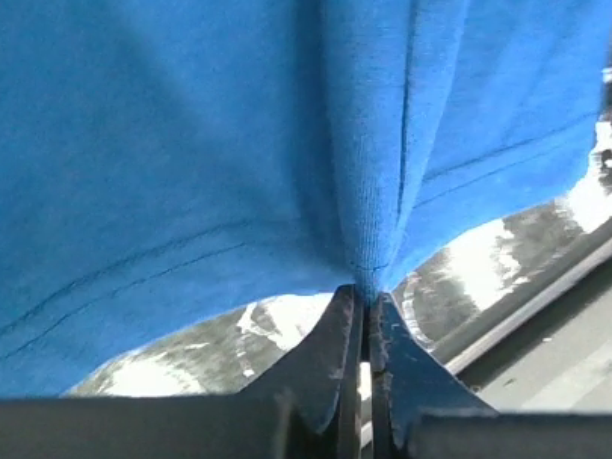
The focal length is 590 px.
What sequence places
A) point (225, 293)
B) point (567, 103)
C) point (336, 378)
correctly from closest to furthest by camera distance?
point (336, 378), point (225, 293), point (567, 103)

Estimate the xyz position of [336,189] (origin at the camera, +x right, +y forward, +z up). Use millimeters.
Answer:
(8, 149, 10)

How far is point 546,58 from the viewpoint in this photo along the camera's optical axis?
163mm

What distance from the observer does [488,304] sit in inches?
8.78

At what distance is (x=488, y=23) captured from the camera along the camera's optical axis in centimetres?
15.1

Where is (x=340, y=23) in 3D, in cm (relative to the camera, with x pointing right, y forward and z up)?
(0.8, 12.8, 4.5)

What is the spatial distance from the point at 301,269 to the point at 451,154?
0.05m

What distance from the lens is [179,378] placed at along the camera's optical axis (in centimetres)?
17.4

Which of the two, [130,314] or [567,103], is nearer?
[130,314]

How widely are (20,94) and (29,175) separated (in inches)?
0.65

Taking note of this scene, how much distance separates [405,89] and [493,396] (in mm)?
166

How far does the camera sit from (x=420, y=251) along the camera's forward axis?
17.3 cm

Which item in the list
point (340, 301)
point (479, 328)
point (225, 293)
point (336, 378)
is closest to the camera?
point (336, 378)

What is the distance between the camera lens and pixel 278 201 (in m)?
0.15

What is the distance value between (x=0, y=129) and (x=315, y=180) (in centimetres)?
6.8

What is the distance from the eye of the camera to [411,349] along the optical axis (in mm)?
99

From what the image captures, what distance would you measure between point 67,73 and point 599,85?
15.1 centimetres

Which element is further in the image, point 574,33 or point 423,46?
point 574,33

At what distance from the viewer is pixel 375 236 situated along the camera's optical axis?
0.15m

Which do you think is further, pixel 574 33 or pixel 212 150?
pixel 574 33

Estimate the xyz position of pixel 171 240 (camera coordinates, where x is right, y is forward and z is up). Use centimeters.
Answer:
(-3.1, 14.2, -0.3)

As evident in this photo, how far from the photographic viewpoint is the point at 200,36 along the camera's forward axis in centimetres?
12.4

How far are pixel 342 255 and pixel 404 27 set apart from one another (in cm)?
6.0
